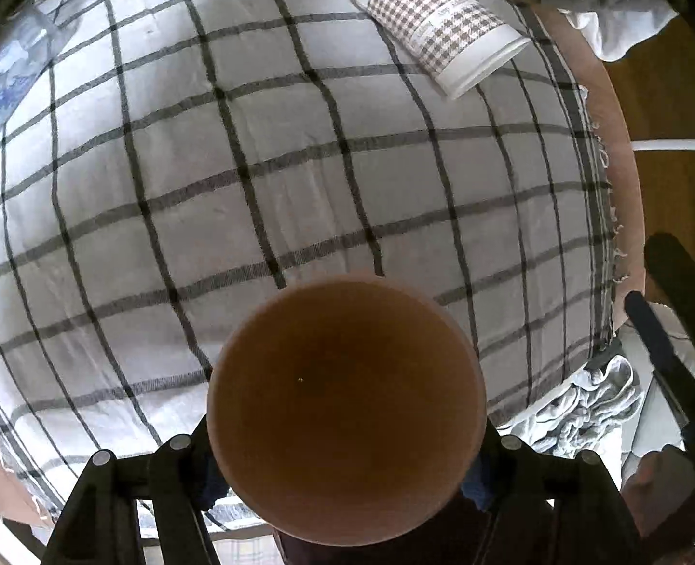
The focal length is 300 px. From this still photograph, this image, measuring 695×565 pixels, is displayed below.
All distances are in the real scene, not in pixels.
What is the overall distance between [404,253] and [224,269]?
0.337ft

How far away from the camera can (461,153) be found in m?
0.174

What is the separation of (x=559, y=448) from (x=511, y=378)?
0.761 meters

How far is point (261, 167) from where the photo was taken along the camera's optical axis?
0.145 m

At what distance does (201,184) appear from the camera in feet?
0.453

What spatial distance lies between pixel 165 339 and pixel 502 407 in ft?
0.868

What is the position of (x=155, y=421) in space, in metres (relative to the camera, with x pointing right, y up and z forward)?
(-0.125, -0.087, 0.146)

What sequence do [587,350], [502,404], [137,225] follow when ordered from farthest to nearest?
[587,350] → [502,404] → [137,225]

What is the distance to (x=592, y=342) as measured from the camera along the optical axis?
25.1cm

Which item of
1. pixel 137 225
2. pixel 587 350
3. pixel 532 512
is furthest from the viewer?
pixel 587 350

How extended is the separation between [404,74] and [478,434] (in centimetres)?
19.9

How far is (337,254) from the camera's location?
0.534 feet

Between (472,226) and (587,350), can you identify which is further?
(587,350)

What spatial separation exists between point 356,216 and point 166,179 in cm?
10.9

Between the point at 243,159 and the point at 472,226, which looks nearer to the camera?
the point at 243,159

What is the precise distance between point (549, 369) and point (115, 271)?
1.159 feet

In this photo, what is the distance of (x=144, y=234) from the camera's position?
0.133 meters

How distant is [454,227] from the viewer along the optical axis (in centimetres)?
18.0

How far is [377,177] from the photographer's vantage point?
162 millimetres

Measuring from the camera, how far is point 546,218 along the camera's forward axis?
0.661ft

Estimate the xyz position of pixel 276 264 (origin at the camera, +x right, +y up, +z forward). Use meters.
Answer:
(-0.038, 0.010, 0.155)

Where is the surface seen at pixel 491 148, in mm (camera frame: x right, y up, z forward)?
(102, 98, 179)

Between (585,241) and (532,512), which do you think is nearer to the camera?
(532,512)
